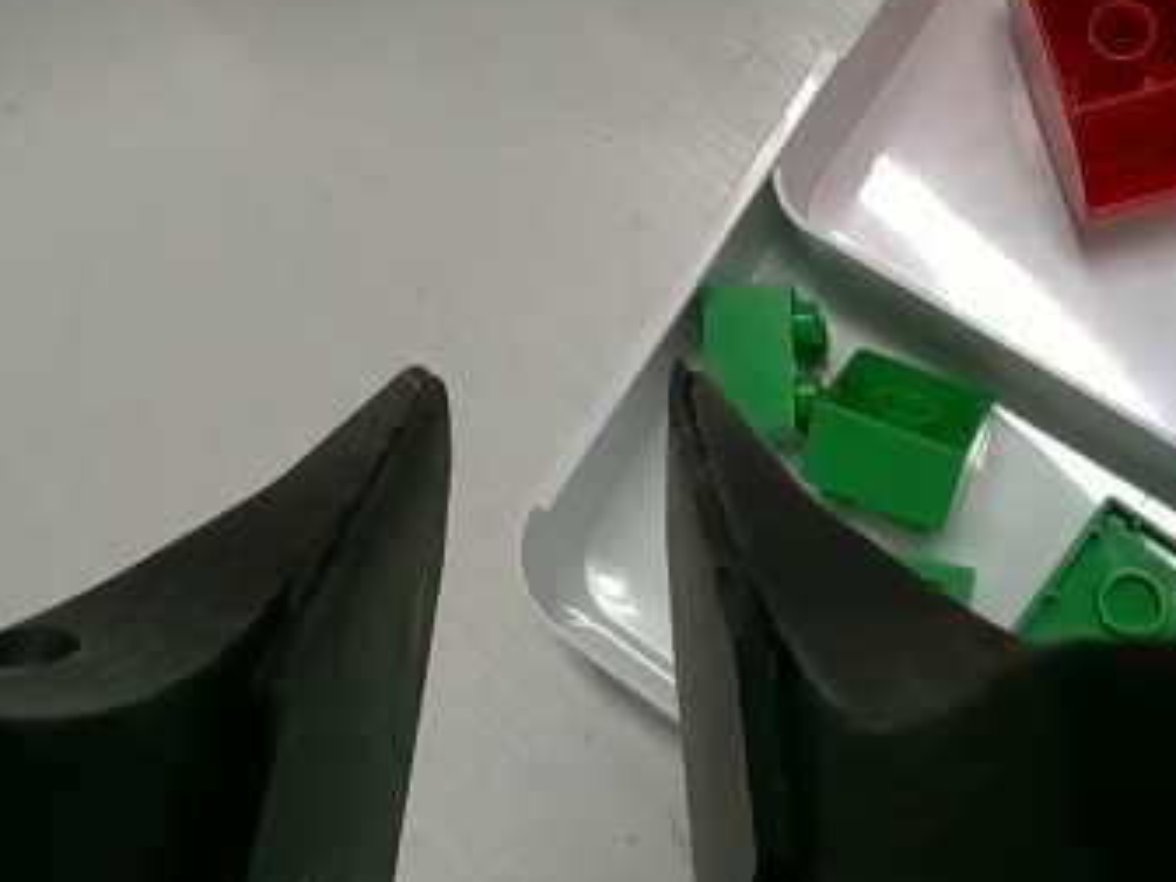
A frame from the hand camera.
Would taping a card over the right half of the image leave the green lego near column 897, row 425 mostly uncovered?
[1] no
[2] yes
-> [1]
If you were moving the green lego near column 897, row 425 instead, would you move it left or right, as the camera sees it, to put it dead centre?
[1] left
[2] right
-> [1]
